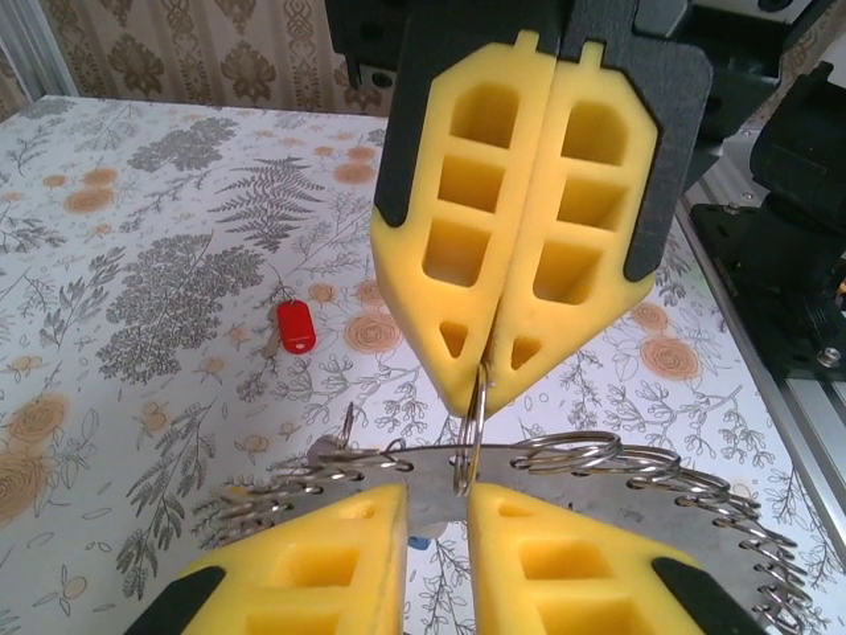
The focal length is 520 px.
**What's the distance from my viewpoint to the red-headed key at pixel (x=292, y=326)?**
~34.7 cm

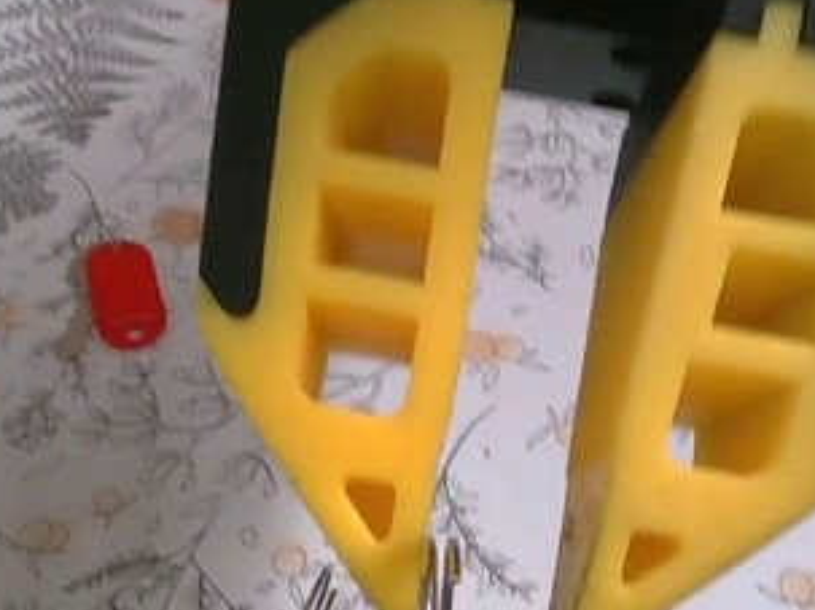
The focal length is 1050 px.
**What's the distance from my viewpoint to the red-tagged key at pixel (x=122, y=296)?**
~33.9 cm

